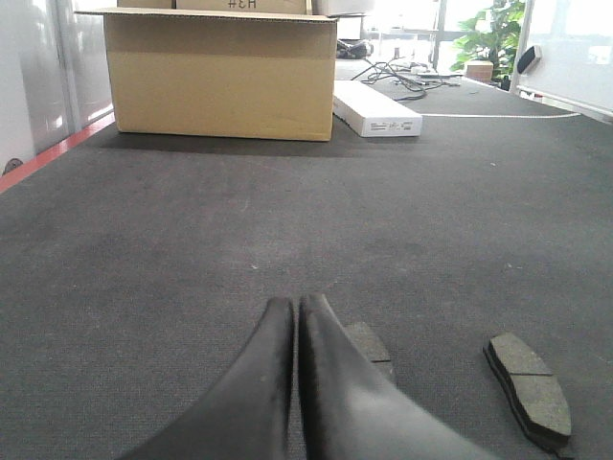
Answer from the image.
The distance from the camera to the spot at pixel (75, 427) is 0.30 m.
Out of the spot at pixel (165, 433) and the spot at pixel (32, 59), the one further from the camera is the spot at pixel (32, 59).
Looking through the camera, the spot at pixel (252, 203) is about 0.66 m away.
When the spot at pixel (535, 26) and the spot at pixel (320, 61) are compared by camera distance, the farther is the spot at pixel (535, 26).
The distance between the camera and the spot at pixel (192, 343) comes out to 0.38 m.
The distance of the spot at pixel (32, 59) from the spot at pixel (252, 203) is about 0.54 m.
